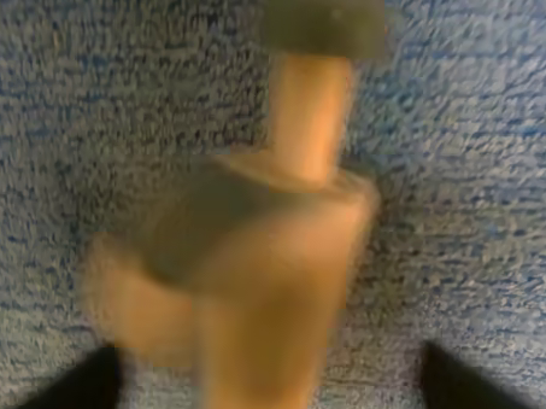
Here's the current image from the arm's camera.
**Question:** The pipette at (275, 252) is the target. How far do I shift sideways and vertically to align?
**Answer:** Right 0.1 inches, then up 1.3 inches.

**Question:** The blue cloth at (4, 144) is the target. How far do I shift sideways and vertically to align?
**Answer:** Left 2.4 inches, then up 2.0 inches.

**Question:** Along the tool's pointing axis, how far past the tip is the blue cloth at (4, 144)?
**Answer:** 0.5 inches.

